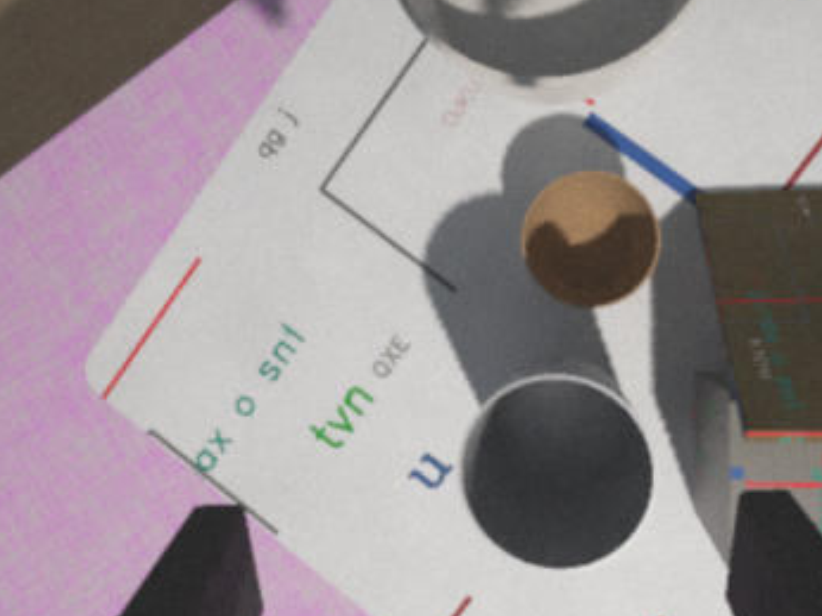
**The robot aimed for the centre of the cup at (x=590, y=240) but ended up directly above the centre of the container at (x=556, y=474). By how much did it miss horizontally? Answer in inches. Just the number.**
3

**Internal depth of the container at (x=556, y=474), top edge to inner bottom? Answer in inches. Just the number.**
4

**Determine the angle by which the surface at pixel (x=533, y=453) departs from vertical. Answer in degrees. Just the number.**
90

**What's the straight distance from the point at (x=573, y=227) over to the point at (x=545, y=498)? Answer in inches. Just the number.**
5

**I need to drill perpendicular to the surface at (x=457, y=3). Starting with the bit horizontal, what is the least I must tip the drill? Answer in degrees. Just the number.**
90

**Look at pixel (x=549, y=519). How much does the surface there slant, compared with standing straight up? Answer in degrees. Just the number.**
1

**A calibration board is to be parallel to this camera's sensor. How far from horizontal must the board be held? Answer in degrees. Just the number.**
13

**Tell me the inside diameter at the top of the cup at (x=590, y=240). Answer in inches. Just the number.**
2

